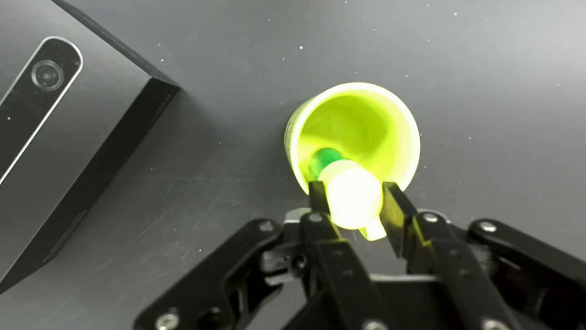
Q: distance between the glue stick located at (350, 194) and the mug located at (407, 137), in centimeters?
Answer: 8.5
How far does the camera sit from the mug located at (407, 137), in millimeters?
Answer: 228
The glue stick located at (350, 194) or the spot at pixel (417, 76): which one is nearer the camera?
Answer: glue stick located at (350, 194)
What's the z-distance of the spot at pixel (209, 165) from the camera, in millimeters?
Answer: 310
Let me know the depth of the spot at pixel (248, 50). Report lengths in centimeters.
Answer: 29.6
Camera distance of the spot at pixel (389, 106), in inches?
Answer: 8.8
